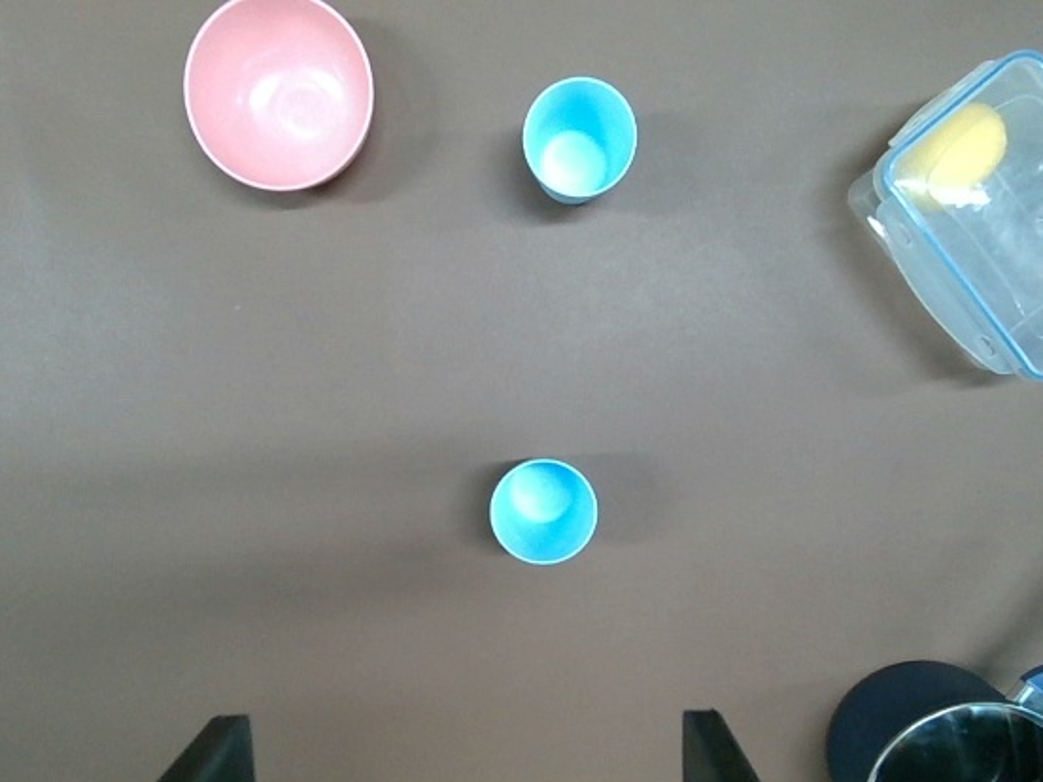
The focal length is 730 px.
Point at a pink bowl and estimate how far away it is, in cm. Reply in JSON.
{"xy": [276, 85], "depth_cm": 53.8}
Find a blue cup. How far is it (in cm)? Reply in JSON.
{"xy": [579, 131], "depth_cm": 54.7}
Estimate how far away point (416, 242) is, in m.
0.571
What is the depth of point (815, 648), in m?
0.619
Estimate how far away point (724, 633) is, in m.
0.618
